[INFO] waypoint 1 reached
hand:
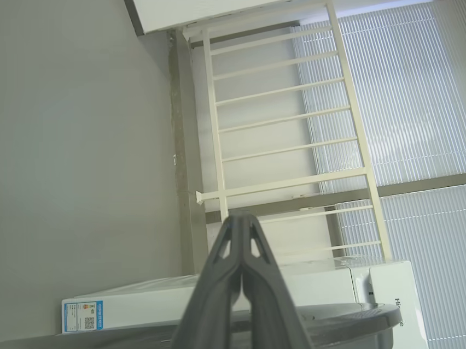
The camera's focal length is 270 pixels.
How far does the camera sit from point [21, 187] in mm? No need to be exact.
593
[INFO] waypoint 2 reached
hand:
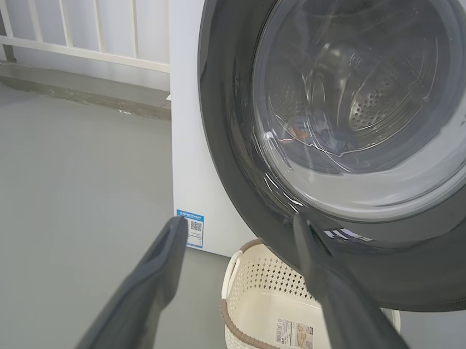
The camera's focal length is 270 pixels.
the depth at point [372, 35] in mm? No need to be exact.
362
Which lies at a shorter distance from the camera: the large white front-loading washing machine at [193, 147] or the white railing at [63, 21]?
large white front-loading washing machine
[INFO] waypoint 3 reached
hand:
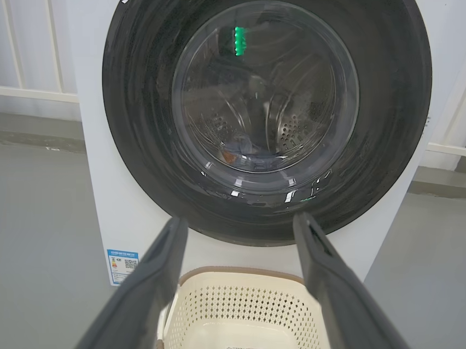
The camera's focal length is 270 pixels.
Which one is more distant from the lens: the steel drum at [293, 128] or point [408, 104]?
steel drum at [293, 128]
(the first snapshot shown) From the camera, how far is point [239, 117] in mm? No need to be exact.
1453
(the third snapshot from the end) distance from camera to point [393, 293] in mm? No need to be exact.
466
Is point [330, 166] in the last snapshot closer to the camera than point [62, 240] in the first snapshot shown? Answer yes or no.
yes
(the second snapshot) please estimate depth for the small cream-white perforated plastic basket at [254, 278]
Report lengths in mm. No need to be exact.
565
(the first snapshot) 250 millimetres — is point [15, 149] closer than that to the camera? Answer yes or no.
no
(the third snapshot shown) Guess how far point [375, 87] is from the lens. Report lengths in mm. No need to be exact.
366
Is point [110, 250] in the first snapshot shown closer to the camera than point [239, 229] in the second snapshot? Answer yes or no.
no
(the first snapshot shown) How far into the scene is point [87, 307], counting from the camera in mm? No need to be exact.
608
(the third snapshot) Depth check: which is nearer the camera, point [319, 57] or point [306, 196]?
point [319, 57]
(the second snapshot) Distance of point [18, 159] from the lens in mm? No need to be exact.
882
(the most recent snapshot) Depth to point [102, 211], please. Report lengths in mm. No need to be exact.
511
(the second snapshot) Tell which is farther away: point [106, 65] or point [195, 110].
point [106, 65]
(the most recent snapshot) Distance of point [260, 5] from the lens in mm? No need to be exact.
357
